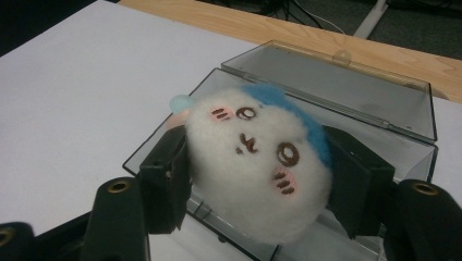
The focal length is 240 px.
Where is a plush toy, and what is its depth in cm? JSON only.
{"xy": [257, 145], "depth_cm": 7.1}
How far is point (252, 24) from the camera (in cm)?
38.0
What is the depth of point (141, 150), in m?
0.18
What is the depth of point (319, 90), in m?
0.25
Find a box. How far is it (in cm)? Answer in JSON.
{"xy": [364, 100], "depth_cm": 23.8}
